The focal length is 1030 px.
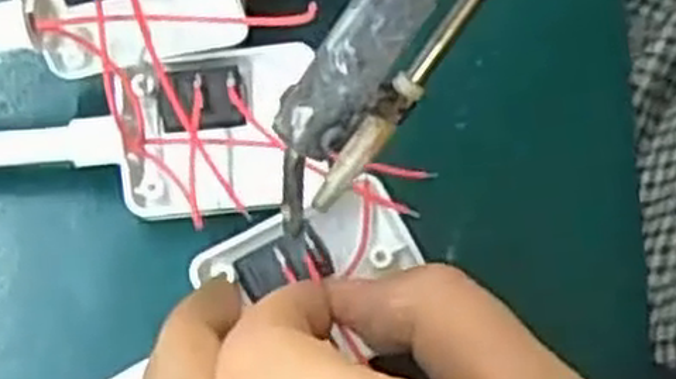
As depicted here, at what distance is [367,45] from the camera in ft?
0.597

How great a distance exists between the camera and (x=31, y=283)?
0.236m

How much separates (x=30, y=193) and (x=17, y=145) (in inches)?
0.49

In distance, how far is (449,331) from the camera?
0.636ft

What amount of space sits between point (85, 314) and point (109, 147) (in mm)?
40

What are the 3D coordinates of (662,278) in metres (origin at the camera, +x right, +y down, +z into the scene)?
(0.104, 0.029, 0.341)

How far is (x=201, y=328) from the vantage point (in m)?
0.196

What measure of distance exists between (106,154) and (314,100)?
71mm

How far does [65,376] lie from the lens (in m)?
0.229

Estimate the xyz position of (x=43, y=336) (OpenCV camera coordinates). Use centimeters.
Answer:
(-6.8, 3.4, 23.2)

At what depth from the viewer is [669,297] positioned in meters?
0.329

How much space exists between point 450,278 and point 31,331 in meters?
0.099

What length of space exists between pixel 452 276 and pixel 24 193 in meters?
0.106

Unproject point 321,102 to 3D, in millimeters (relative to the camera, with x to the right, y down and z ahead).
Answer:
(-3, -16, 185)

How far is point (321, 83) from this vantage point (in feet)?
0.605

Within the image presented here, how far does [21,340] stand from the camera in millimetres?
231

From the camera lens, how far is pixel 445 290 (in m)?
0.199
